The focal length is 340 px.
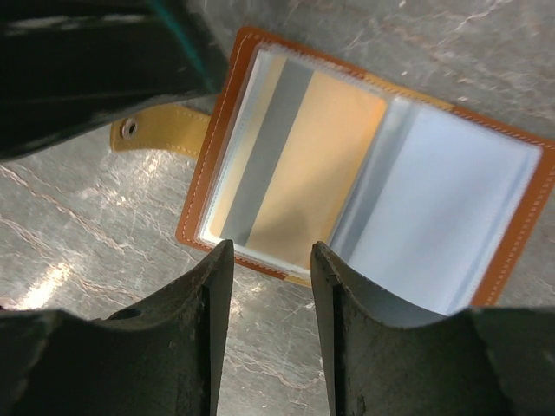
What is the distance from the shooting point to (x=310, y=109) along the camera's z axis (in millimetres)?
150

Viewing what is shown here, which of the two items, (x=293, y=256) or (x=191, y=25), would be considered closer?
(x=191, y=25)

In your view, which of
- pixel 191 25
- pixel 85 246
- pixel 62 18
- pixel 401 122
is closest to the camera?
pixel 62 18

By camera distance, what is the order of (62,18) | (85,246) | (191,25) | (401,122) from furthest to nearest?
(85,246) → (401,122) → (191,25) → (62,18)

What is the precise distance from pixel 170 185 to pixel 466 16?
15.5 centimetres

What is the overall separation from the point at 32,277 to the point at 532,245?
0.259m

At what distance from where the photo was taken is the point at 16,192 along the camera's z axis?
0.172m

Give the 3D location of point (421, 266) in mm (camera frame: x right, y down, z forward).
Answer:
(69, 27, 160)

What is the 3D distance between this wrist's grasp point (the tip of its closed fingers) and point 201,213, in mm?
38

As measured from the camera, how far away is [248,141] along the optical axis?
0.152 m

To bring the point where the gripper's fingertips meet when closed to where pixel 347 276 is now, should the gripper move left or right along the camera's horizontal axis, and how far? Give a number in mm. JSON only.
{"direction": "right", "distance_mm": 23}

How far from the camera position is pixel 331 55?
0.151 m

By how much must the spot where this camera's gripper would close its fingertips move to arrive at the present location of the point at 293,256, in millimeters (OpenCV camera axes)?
(11, 6, 16)

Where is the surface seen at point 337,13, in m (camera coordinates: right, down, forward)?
(0.027, -0.087, 0.149)

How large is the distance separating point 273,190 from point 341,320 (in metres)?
0.084

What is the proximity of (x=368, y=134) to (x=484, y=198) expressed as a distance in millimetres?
61

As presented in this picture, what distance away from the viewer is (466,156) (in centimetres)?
15.0

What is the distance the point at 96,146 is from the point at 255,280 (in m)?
0.103

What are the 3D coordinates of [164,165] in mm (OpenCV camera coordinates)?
(-55, -21, 166)

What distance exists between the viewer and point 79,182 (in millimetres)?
170

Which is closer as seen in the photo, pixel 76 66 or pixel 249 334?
pixel 76 66

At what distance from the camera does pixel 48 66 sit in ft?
0.226

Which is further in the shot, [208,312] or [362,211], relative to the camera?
[362,211]

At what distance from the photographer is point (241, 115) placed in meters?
0.151

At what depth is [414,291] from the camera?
0.535 ft

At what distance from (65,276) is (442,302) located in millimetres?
195

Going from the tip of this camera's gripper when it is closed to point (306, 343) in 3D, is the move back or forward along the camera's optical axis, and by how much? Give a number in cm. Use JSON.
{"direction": "forward", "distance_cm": 3.2}
